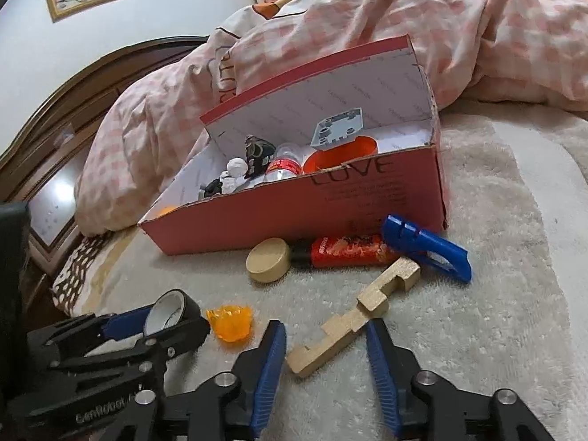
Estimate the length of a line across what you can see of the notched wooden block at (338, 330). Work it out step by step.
Physical span ≈ 7.6 cm
Edges: (290, 371), (417, 265)
Span in pixels = √((417 − 290)² + (371 − 265)²) = 165 px
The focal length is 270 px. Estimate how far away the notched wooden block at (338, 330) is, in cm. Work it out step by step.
Distance = focal length × physical span ÷ span in pixels = 270 × 7.6 ÷ 165 = 12.4 cm
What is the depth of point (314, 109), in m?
0.260
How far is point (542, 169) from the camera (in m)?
0.138
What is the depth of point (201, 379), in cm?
13.6
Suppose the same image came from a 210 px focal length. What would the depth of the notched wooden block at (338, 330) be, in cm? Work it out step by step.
Distance = focal length × physical span ÷ span in pixels = 210 × 7.6 ÷ 165 = 9.7 cm
